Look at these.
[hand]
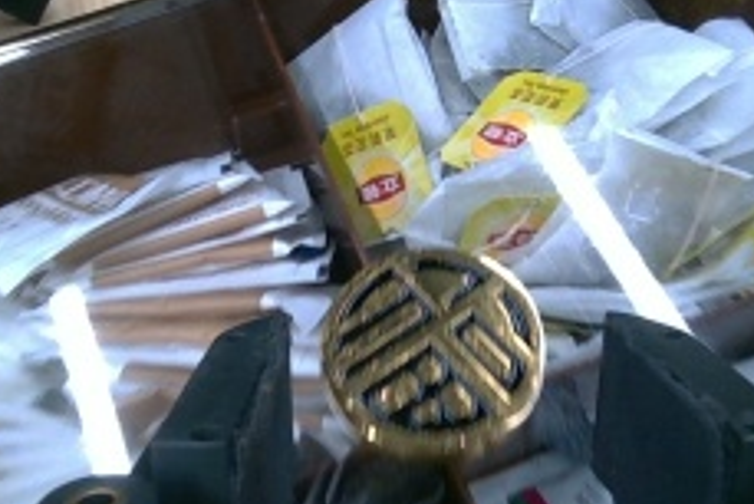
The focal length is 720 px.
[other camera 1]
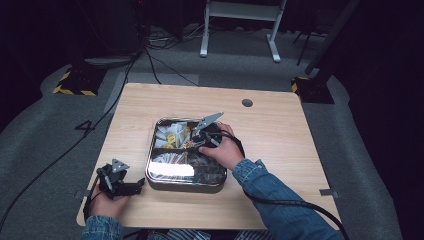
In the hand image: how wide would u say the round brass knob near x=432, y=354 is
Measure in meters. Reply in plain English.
Measured across, the round brass knob near x=432, y=354 comes to 0.033 meters.
